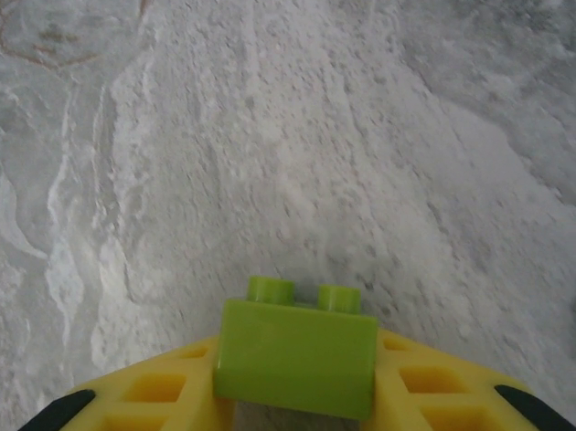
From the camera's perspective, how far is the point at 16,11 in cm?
14.5

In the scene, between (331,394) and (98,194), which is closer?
(331,394)

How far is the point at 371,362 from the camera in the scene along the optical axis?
6.8 cm

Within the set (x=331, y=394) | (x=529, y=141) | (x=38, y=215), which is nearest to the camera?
(x=331, y=394)

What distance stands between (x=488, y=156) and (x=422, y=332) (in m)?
0.055

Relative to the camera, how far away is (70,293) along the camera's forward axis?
0.115m

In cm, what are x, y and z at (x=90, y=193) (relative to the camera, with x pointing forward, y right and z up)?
(12.2, -6.8, 0.8)

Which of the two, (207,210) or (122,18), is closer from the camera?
(207,210)

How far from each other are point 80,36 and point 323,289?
0.137 m

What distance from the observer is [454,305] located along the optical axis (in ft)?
0.318

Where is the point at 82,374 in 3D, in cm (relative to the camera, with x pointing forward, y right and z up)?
(10.9, -6.3, -4.9)

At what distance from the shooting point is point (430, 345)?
96 millimetres

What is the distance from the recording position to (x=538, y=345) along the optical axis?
0.092 metres

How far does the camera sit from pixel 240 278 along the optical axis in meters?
0.108

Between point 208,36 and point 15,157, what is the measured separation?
0.084 m

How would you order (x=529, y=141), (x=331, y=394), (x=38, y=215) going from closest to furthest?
(x=331, y=394), (x=529, y=141), (x=38, y=215)

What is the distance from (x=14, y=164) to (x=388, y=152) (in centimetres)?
13.2

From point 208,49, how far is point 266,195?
0.195ft

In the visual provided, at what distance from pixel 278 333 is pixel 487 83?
0.098 metres

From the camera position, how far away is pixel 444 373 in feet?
0.227

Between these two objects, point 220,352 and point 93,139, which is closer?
point 220,352

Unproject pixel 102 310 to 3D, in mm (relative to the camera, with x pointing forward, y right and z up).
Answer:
(112, -59, -30)

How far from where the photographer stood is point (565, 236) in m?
0.096
